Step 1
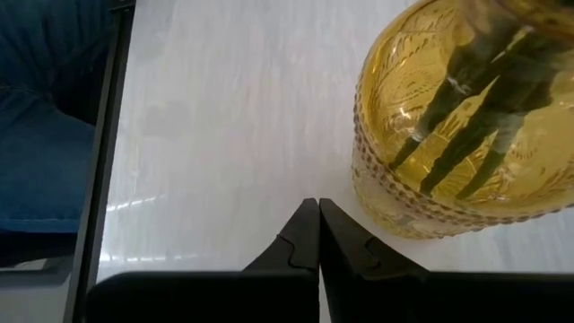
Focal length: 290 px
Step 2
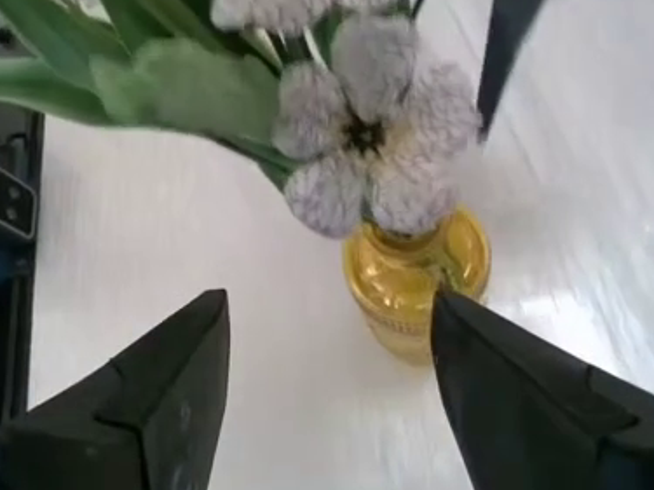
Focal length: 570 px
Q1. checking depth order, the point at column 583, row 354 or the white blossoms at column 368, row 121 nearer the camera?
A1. The white blossoms at column 368, row 121

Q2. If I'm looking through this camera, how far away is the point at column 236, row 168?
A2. Roughly 0.401 m

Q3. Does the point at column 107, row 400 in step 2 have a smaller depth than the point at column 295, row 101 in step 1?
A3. Yep

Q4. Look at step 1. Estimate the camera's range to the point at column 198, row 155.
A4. Roughly 0.192 m

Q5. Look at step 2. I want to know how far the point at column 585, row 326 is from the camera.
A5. Roughly 0.314 m

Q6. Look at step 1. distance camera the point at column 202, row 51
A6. Roughly 0.219 m

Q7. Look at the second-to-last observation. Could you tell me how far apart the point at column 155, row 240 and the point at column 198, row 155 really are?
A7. Roughly 0.059 m

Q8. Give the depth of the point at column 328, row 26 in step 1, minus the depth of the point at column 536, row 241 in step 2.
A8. -0.131 m

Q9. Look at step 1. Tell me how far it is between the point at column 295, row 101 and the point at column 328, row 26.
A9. Roughly 0.064 m

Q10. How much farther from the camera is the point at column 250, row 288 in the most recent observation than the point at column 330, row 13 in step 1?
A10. 0.152 m

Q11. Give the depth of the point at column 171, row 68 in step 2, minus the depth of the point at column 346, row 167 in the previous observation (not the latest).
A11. -0.083 m

